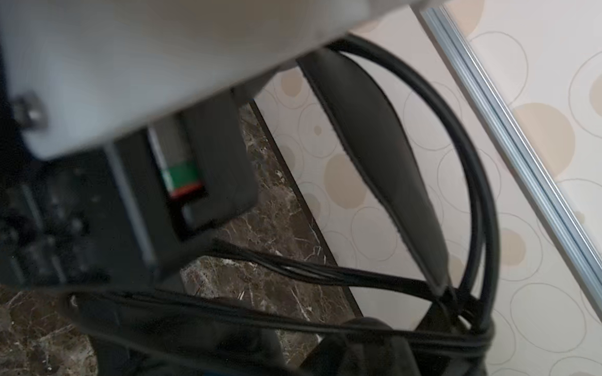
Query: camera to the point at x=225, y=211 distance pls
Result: About 8.4 cm.
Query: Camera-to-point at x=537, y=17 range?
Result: About 38.3 cm.
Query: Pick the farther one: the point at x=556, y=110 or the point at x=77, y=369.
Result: The point at x=77, y=369.
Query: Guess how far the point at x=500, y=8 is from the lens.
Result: About 41.2 cm.
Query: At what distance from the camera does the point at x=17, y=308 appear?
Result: About 45.6 cm.
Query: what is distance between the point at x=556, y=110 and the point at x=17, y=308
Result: About 66.5 cm.
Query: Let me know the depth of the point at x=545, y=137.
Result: About 40.9 cm.
